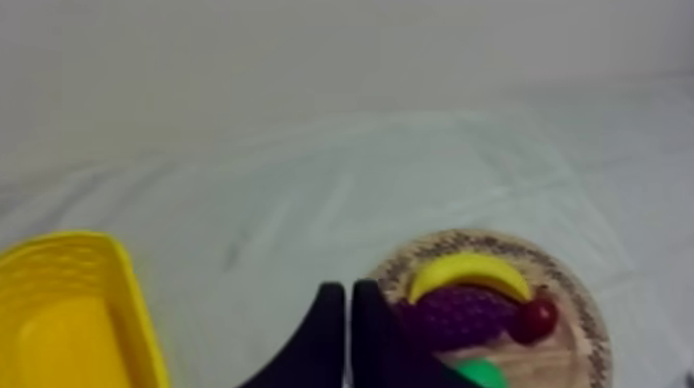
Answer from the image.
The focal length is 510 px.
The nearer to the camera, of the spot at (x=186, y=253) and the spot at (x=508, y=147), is the spot at (x=186, y=253).
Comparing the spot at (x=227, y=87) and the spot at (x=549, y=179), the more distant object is the spot at (x=549, y=179).
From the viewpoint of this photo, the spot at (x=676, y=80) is 1.038 meters away.
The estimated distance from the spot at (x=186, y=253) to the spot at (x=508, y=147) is 0.502 meters.
